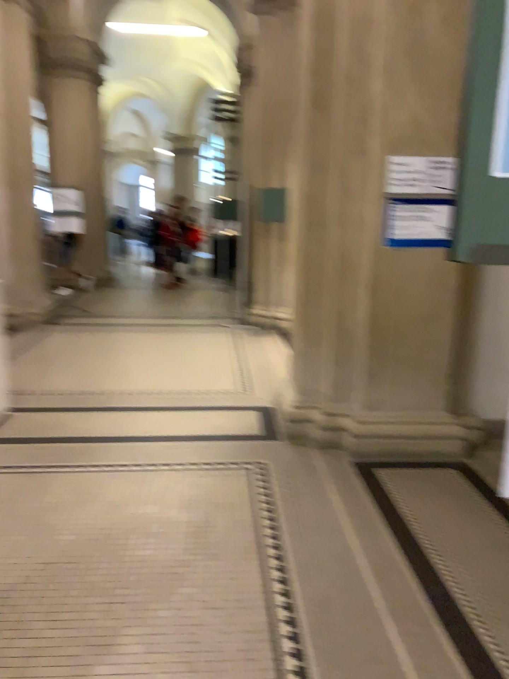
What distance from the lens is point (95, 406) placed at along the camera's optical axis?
4.35m

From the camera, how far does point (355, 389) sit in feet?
11.8

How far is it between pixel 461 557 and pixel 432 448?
110 centimetres

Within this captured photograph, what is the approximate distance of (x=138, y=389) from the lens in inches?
184

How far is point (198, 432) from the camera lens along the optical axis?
389 centimetres

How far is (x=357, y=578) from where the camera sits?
2344 millimetres

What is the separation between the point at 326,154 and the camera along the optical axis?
11.5 feet

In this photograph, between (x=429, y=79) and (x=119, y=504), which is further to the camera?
(x=429, y=79)

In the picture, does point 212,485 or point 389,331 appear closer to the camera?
point 212,485

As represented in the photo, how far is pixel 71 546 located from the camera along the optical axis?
99.3 inches

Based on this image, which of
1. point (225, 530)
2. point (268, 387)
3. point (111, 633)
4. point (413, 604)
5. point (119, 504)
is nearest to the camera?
point (111, 633)

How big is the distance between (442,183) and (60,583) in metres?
2.83

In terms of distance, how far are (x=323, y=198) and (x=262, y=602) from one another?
2371mm

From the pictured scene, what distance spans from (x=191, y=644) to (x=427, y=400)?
7.26ft

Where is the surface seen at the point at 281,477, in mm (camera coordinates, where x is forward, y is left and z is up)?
(3240, -146, -802)

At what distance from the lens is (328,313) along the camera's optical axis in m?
3.67

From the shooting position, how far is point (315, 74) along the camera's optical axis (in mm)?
3510

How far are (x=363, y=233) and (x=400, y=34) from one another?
1.10 m

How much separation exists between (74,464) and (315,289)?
6.07 feet

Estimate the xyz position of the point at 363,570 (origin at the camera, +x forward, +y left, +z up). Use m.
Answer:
(2.40, -0.46, -0.99)

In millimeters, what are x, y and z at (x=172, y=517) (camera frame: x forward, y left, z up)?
(2775, 409, -883)

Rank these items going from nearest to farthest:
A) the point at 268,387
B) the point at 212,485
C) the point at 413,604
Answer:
1. the point at 413,604
2. the point at 212,485
3. the point at 268,387

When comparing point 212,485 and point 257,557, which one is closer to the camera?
point 257,557
